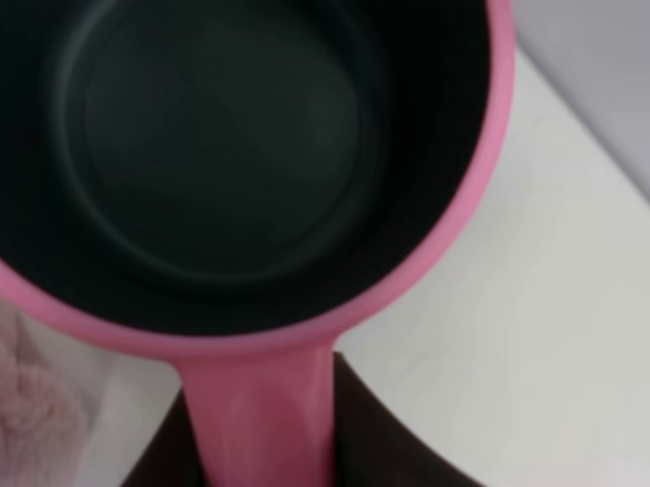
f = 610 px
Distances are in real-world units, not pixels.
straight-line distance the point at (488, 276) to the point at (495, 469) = 0.054 metres
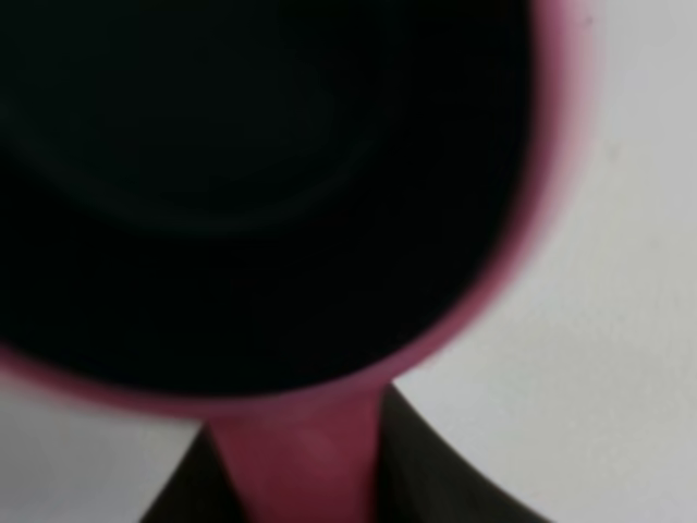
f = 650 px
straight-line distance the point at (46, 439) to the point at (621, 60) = 0.124 metres
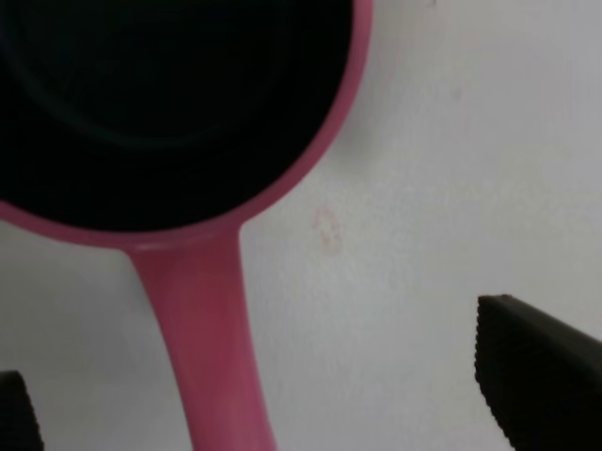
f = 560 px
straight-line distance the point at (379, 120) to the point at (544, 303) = 0.072 metres
